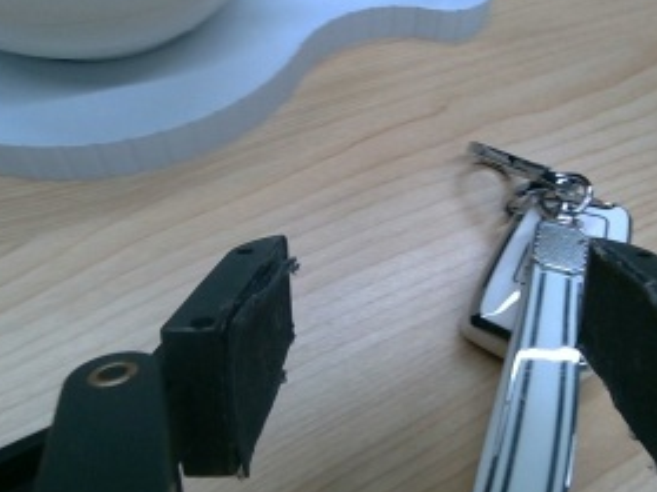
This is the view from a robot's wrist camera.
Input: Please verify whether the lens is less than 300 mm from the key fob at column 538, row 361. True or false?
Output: True
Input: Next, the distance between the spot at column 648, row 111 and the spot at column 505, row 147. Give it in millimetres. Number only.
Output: 75
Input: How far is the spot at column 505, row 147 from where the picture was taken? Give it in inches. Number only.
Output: 7.7
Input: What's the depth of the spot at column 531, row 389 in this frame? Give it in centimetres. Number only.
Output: 12.1
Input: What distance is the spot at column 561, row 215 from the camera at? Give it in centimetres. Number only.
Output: 15.2
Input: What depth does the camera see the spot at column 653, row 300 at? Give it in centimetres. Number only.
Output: 7.0
